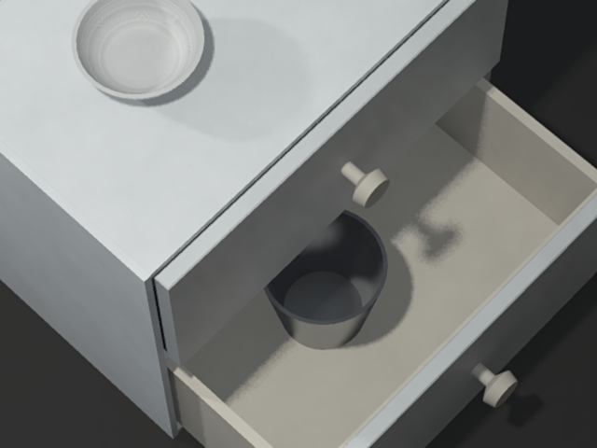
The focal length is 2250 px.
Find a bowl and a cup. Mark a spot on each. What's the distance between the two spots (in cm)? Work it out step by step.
Bowl: at (137, 46), depth ≈ 141.4 cm
Cup: at (331, 284), depth ≈ 164.4 cm
Difference across the image ≈ 20.0 cm
Depth difference = 164.4 − 141.4 = 23.0 cm
Total distance = √(difference across the image² + depth difference²) = √(20.0² + 23.0²) = 30.5 cm
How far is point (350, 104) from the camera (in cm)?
140.8
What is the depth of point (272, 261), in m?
1.476
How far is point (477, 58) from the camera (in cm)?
152.3
